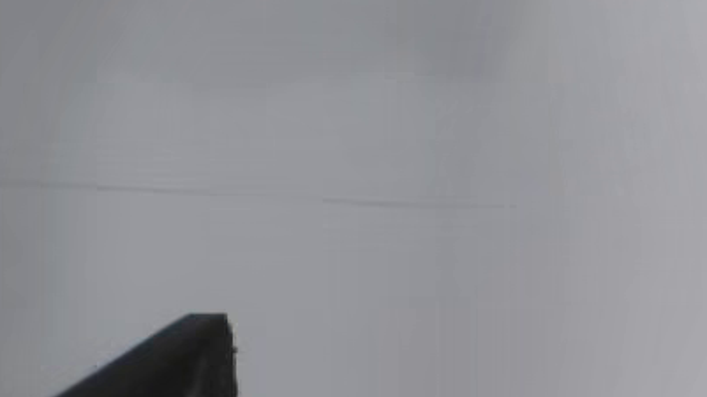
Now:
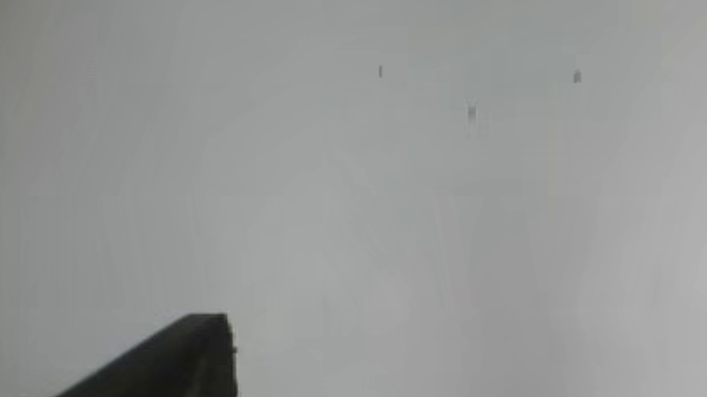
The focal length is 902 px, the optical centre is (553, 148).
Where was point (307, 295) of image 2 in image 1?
out of view
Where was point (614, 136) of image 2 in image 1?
out of view
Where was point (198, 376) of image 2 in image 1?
on the gripper
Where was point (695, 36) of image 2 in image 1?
out of view
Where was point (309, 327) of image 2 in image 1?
out of view
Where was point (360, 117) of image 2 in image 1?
out of view
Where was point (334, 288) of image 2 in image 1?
out of view
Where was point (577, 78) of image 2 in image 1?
out of view
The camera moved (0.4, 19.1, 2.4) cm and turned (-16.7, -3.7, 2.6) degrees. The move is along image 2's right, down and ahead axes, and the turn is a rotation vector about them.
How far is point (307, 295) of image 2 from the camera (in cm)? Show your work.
In image 1: out of view, so can't triangulate
Estimated depth ≈ 31.1 cm
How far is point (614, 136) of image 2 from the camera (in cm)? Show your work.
In image 1: out of view, so can't triangulate
Estimated depth ≈ 30.2 cm
